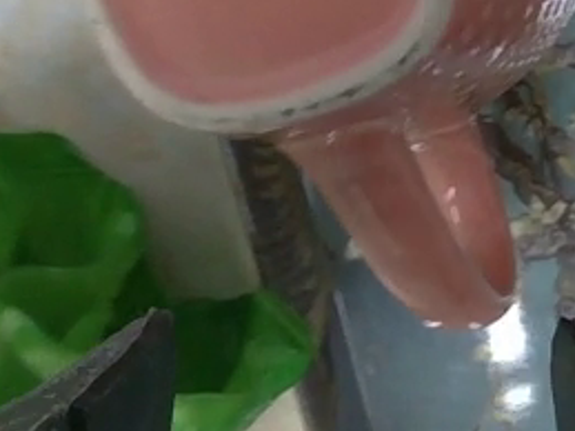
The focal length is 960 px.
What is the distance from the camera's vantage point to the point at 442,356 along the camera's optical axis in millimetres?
236

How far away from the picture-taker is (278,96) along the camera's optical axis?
11.8 centimetres

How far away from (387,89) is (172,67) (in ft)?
0.09

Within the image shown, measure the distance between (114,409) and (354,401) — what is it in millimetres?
136

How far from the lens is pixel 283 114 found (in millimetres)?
119

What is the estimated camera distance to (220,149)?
240mm

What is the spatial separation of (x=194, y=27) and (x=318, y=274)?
126 millimetres

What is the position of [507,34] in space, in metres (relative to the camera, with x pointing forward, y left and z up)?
(0.133, -0.031, 0.026)

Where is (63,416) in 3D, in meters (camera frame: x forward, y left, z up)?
(0.103, 0.023, -0.021)

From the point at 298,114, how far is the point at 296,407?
5.93 inches

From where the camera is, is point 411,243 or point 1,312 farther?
point 1,312

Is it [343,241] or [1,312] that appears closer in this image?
[1,312]

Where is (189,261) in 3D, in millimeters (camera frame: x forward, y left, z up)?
(251, 24, -12)

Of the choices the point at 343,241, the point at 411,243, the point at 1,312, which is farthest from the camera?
the point at 343,241

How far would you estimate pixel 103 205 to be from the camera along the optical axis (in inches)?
8.94

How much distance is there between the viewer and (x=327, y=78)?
115 millimetres

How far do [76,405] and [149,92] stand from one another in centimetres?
4.1

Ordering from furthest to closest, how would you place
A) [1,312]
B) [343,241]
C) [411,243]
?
[343,241] → [1,312] → [411,243]

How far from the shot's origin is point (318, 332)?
0.774 feet

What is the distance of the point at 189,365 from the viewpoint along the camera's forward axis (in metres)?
0.20

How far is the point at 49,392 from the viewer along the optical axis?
0.11 m

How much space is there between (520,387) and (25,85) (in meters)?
0.15
